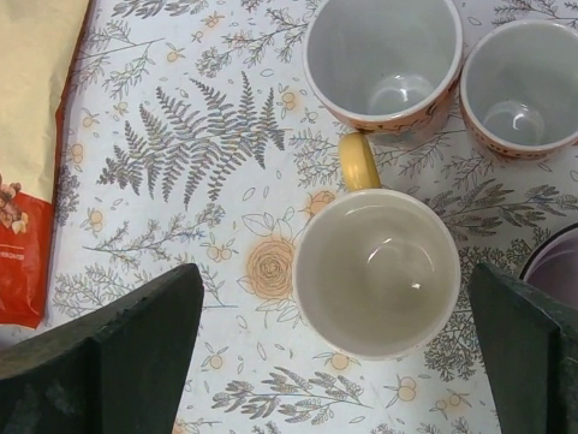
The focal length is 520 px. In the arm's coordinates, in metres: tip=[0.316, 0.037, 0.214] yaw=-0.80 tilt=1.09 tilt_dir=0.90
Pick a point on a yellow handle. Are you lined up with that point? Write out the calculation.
Yellow handle: at (356, 150)
Spot straight below the gripper: (411, 296)
Offset right in the picture ≈ -0.016 m
Offset up in the picture ≈ 0.070 m
Picture right, in the arm's axes = (cos(yaw), sin(yaw)) = (cos(-0.80), sin(-0.80)) = (0.697, -0.717)
Picture up, in the arm's axes = (-sin(yaw), cos(yaw)) = (0.717, 0.697)
Move = offset right * picture right + offset up * picture up = -0.016 * (0.697, -0.717) + 0.070 * (0.717, 0.697) = (0.039, 0.060) m
New position = tip + move = (0.316, 0.037) + (0.039, 0.060) = (0.355, 0.097) m
Distance to move = sqrt(0.039^2 + 0.060^2) = 0.072 m
Lined up (within 0.02 m)? 0.072 >= 0.02, so no
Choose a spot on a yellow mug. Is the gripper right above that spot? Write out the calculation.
Yellow mug: at (376, 259)
Spot straight below the gripper: (411, 296)
Offset right in the picture ≈ -0.022 m
Offset up in the picture ≈ 0.024 m
Picture right, in the arm's axes = (cos(yaw), sin(yaw)) = (cos(-0.80), sin(-0.80)) = (0.697, -0.717)
Picture up, in the arm's axes = (-sin(yaw), cos(yaw)) = (0.717, 0.697)
Move = offset right * picture right + offset up * picture up = -0.022 * (0.697, -0.717) + 0.024 * (0.717, 0.697) = (0.002, 0.033) m
New position = tip + move = (0.316, 0.037) + (0.002, 0.033) = (0.318, 0.070) m
Distance to move = sqrt(0.002^2 + 0.033^2) = 0.033 m
Lined up (within 0.02 m)? 0.033 >= 0.02, so no
